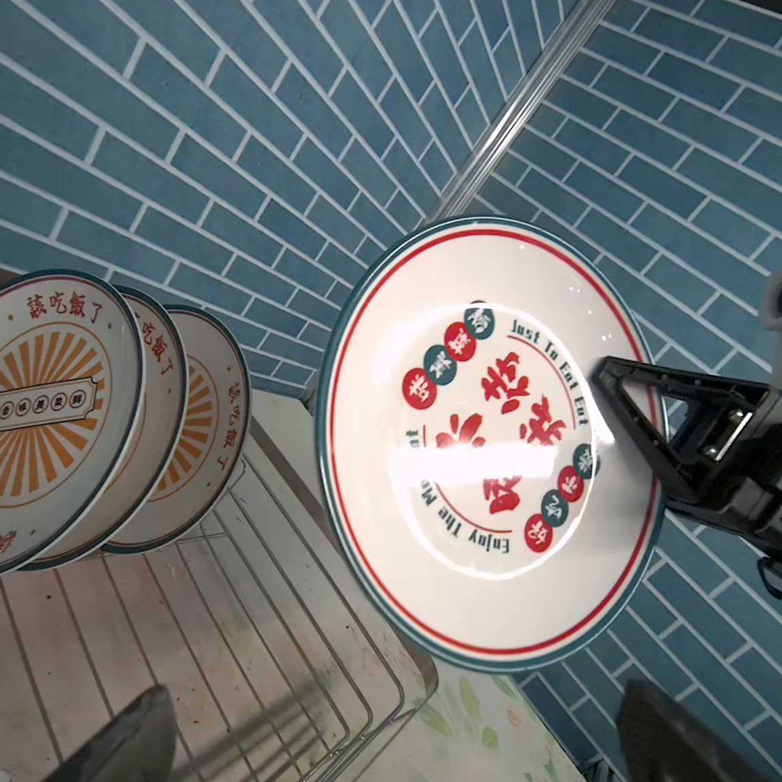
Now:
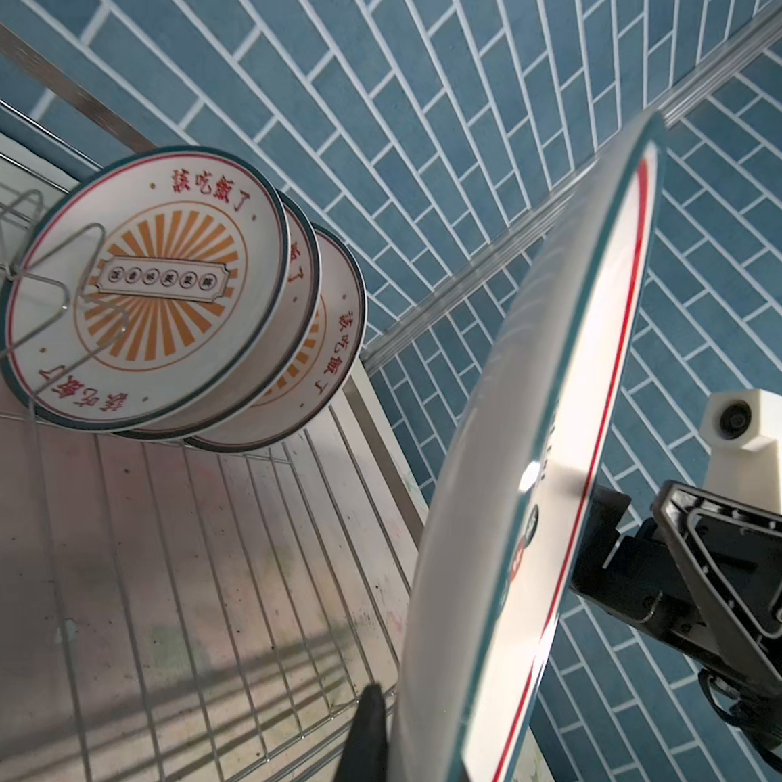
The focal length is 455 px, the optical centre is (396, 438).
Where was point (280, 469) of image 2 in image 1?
[215, 543]
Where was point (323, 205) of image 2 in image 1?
[218, 270]
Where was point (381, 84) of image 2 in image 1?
[241, 146]
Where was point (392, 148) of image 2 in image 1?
[270, 200]
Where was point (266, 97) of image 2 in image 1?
[129, 188]
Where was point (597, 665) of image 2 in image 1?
[589, 636]
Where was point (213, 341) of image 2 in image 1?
[90, 456]
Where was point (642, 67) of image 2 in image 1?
[492, 65]
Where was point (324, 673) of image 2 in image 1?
[291, 739]
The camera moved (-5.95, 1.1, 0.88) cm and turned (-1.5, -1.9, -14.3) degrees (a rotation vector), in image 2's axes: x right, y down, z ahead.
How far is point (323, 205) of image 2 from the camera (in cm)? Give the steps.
Match in image 1: (218, 270)
Lens distortion: small, but non-square pixels can throw off triangulation
Depth by eye ≈ 60.1 cm
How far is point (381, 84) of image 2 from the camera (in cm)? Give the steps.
Match in image 1: (241, 146)
Lens distortion: small, but non-square pixels can throw off triangulation
Depth by eye ≈ 50.8 cm
